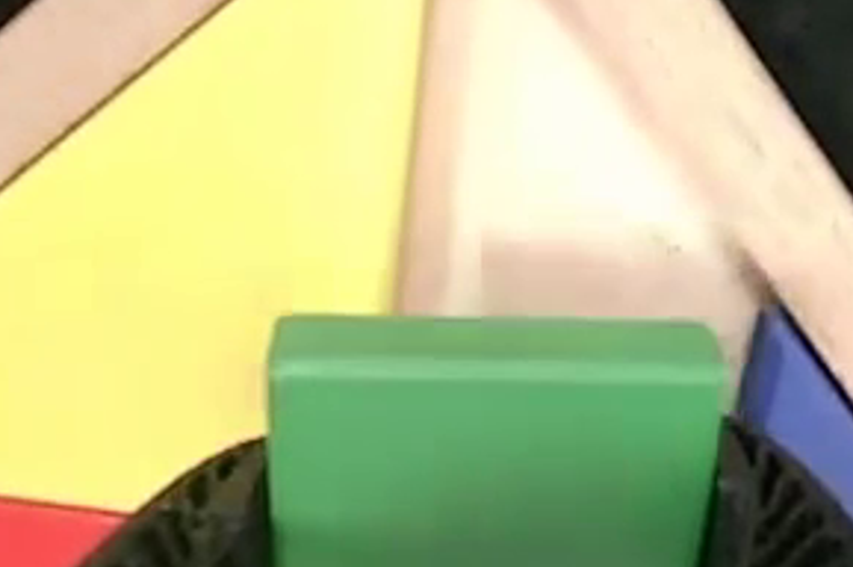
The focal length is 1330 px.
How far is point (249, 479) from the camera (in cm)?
12.0
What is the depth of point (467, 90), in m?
0.122
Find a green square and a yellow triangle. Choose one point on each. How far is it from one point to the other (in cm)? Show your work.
Green square: pixel (491, 485), depth ~ 11.8 cm
Yellow triangle: pixel (66, 352), depth ~ 13.1 cm
Difference across the image ~ 4.3 cm
Depth difference = 13.1 - 11.8 = 1.3 cm
Distance = sqrt(difference across the image**2 + depth difference**2) = sqrt(4.3**2 + 1.3**2) = 4.5 cm
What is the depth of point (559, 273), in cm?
13.0
